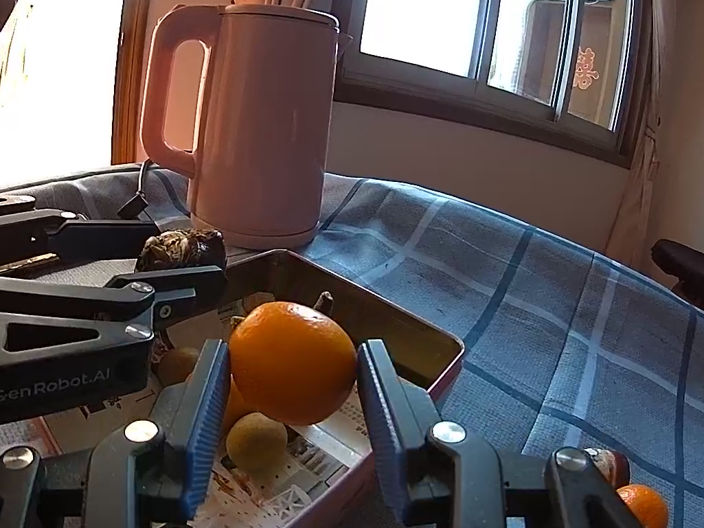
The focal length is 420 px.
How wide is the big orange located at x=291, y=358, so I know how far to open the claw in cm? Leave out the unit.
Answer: 3.8
